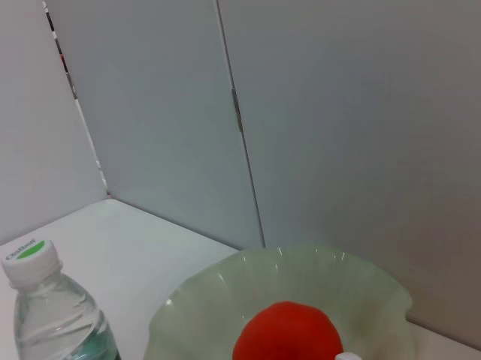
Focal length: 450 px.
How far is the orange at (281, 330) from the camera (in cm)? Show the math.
Actual span ≈ 7.2 cm
Endpoints: (243, 330), (336, 330)
Span in the image = 336 − 243 = 93 px
Depth = focal length × actual span / span in the image = 450 × 7.2 / 93 = 34.8 cm
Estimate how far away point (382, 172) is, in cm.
38.1
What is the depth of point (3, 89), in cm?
68.9
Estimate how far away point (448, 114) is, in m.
0.321
